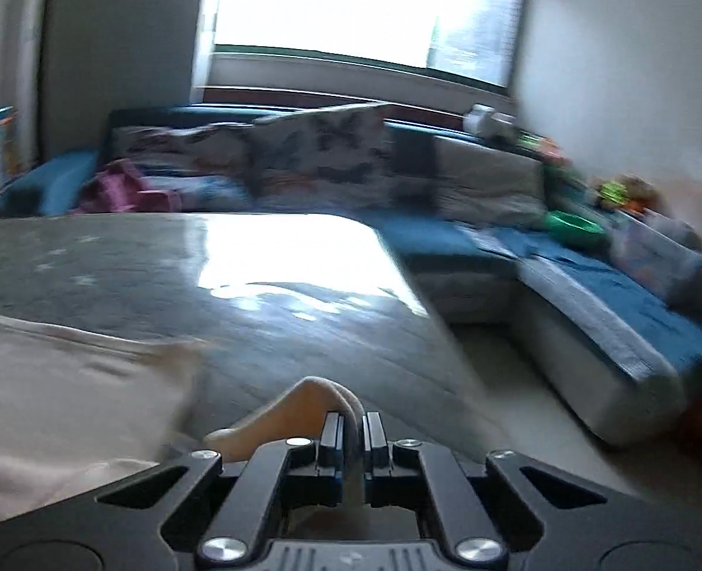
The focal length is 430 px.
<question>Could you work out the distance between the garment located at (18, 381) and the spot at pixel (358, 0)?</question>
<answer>Straight line: 9.4 feet.</answer>
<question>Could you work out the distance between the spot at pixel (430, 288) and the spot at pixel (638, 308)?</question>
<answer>Straight line: 2.6 feet.</answer>
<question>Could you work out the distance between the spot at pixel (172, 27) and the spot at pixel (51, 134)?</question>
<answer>Straight line: 2.5 feet.</answer>
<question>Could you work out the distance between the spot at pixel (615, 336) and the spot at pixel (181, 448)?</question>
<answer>Straight line: 4.3 feet.</answer>
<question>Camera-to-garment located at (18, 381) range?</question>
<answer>I'd say 0.8 feet.</answer>
